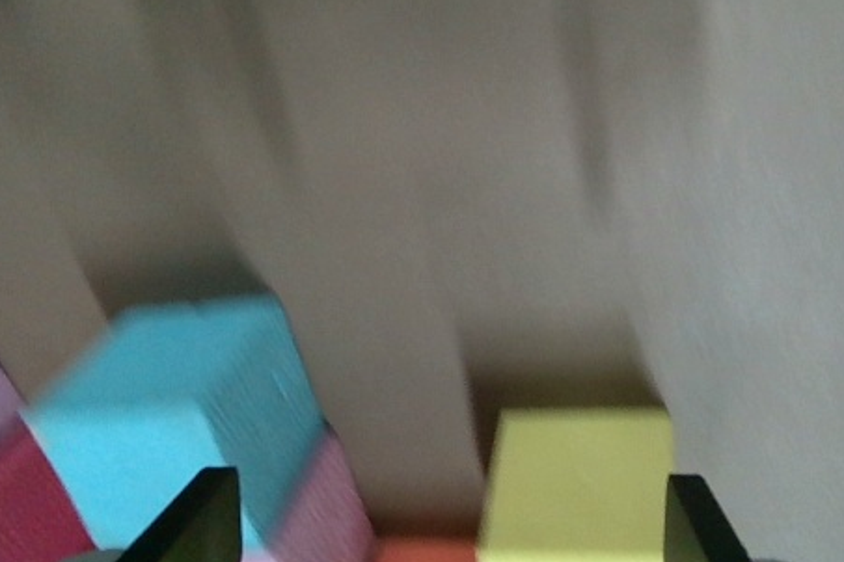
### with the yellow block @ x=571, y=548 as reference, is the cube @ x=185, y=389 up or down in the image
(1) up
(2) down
(1)

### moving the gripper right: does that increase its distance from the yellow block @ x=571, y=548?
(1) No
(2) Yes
(1)

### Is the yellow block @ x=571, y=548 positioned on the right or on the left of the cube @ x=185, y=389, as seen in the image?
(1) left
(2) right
(2)

